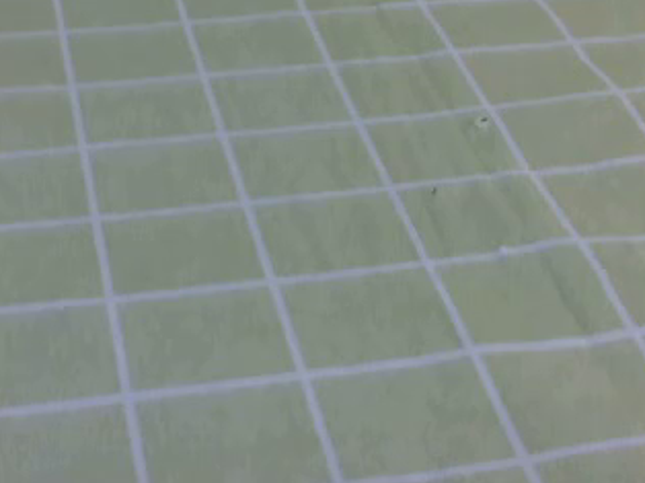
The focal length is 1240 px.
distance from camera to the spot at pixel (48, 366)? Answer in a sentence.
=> The spot at pixel (48, 366) has a depth from the camera of 34.4 centimeters.
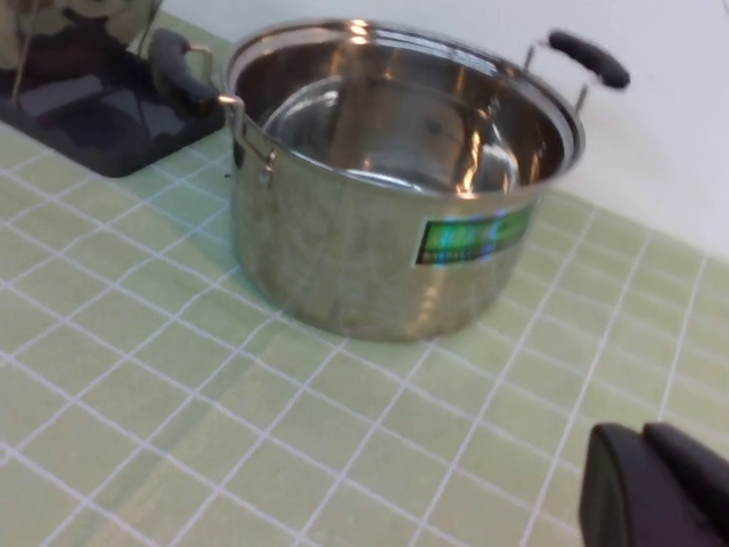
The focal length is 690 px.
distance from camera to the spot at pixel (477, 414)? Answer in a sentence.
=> The spot at pixel (477, 414) has a depth from the camera of 41.6 centimeters.
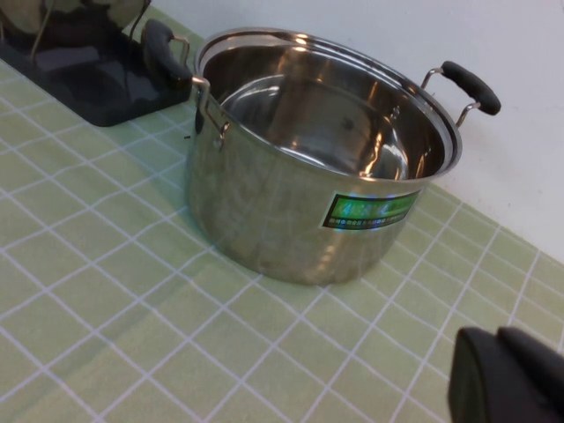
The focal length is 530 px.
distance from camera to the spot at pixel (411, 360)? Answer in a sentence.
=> The spot at pixel (411, 360) has a depth from the camera of 43.1 centimeters.
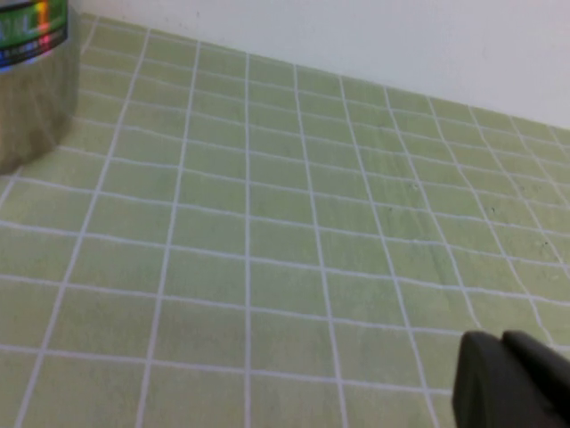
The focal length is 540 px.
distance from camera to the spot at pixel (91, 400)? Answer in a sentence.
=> The spot at pixel (91, 400) has a depth from the camera of 24.5 centimeters.
